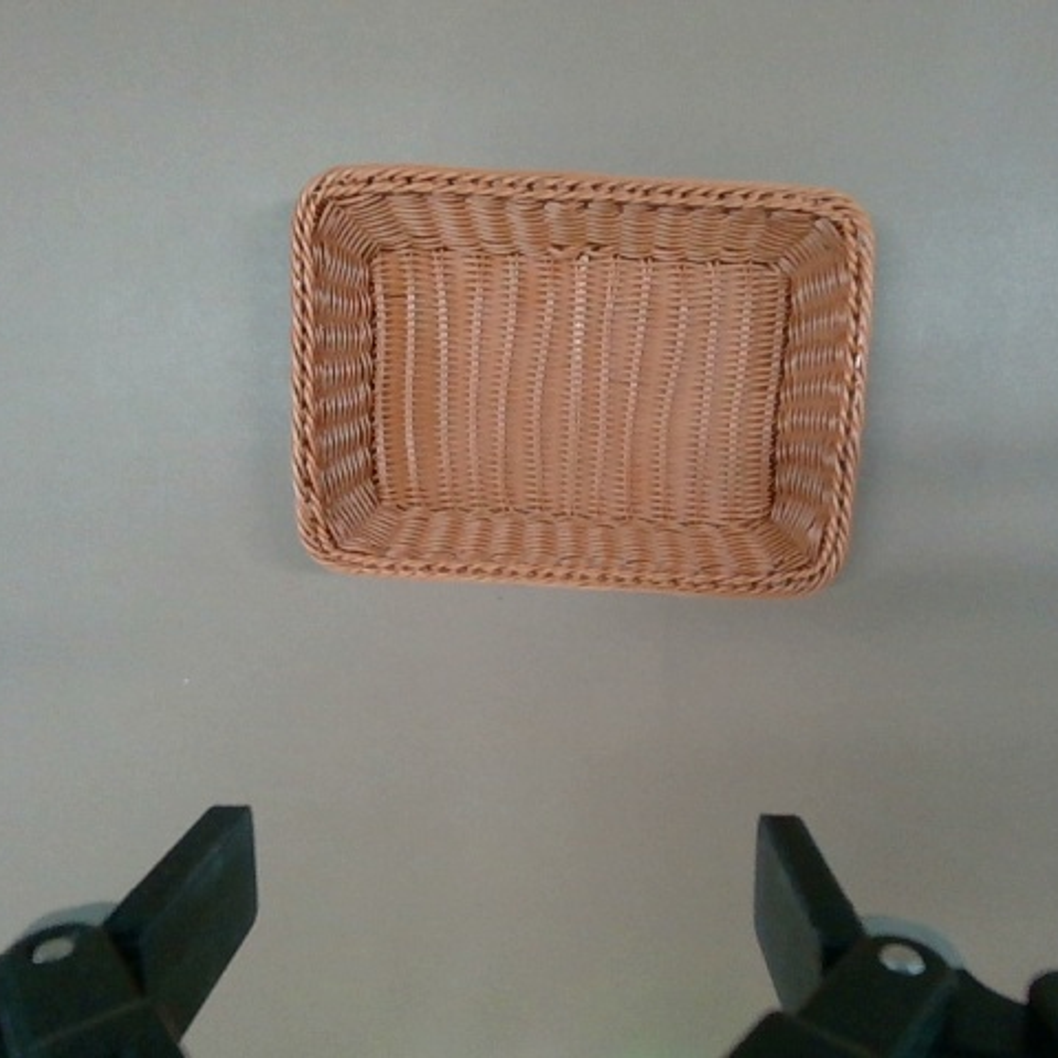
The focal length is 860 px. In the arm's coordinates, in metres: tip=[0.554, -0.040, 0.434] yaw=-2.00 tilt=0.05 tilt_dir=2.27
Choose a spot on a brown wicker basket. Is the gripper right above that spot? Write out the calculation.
Brown wicker basket: at (580, 199)
Where the gripper would land: (559, 548)
Gap right in the image: about 0.019 m
Gap up in the image: about 0.214 m
Image right, in the arm's axes = (cos(yaw), sin(yaw)) = (cos(-2.00), sin(-2.00)) = (-0.416, -0.909)
Image up, in the arm's axes = (-sin(yaw), cos(yaw)) = (0.909, -0.416)
Move = gap right * image right + gap up * image up = 0.019 * (-0.416, -0.909) + 0.214 * (0.909, -0.416) = (0.187, -0.106) m
Target = tip + move = (0.554, -0.040) + (0.187, -0.106) = (0.741, -0.146) m
Length of the move = sqrt(0.187^2 + (-0.106)^2) = 0.215 m
Lined up (within 0.02 m)? 0.215 >= 0.02, so no
